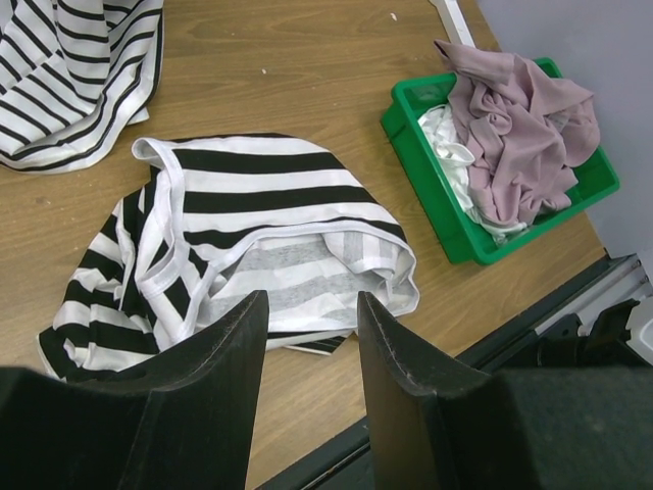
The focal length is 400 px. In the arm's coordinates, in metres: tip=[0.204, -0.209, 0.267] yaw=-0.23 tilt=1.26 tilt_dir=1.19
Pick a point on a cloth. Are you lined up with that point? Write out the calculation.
Cloth: at (237, 214)
Where the gripper would land if it went straight down: (205, 357)
Gap right in the image: about 0.009 m
Gap up in the image: about 0.123 m
Image right, in the arm's axes = (cos(yaw), sin(yaw)) = (cos(-0.23), sin(-0.23)) = (0.974, -0.228)
Image up, in the arm's axes = (-sin(yaw), cos(yaw)) = (0.228, 0.974)
Move = gap right * image right + gap up * image up = 0.009 * (0.974, -0.228) + 0.123 * (0.228, 0.974) = (0.037, 0.118) m
Goal = tip + move = (0.204, -0.209) + (0.037, 0.118) = (0.241, -0.091) m
Length of the move = sqrt(0.037^2 + 0.118^2) = 0.124 m
Lined up (within 0.02 m)? 0.124 >= 0.02, so no
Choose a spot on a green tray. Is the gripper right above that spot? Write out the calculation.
Green tray: at (465, 242)
Where the gripper would land if it went straight down: (205, 357)
Gap right in the image: about 0.274 m
Gap up in the image: about 0.135 m
Image right, in the arm's axes = (cos(yaw), sin(yaw)) = (cos(-0.23), sin(-0.23)) = (0.974, -0.228)
Image up, in the arm's axes = (-sin(yaw), cos(yaw)) = (0.228, 0.974)
Move = gap right * image right + gap up * image up = 0.274 * (0.974, -0.228) + 0.135 * (0.228, 0.974) = (0.298, 0.069) m
Goal = tip + move = (0.204, -0.209) + (0.298, 0.069) = (0.502, -0.140) m
Length of the move = sqrt(0.298^2 + 0.069^2) = 0.306 m
Lined up (within 0.02 m)? 0.306 >= 0.02, so no
